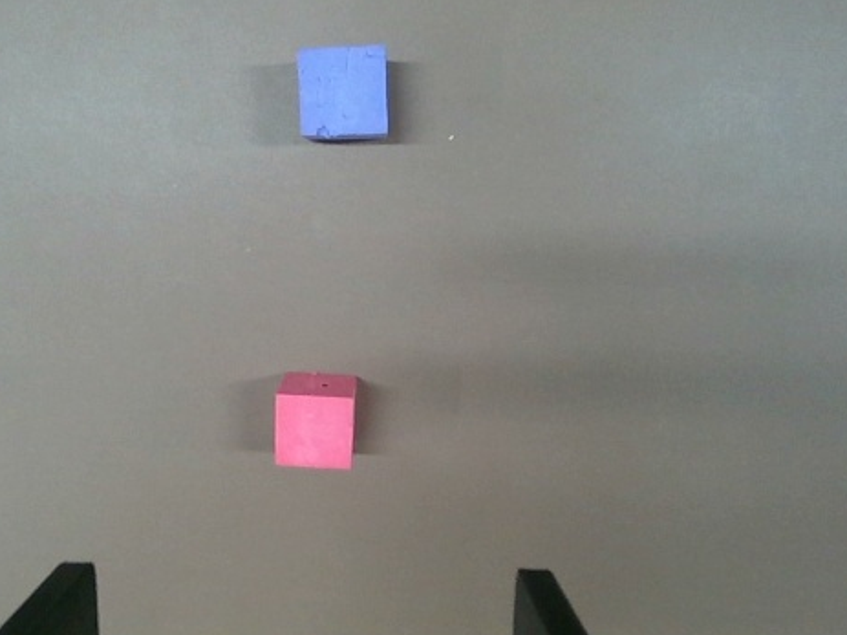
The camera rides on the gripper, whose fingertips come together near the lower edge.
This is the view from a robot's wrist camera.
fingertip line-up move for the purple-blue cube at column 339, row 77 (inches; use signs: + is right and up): [+0.1, +8.5]
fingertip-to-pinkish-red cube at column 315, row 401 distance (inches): 15.0
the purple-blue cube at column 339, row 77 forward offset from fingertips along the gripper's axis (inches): 13.6
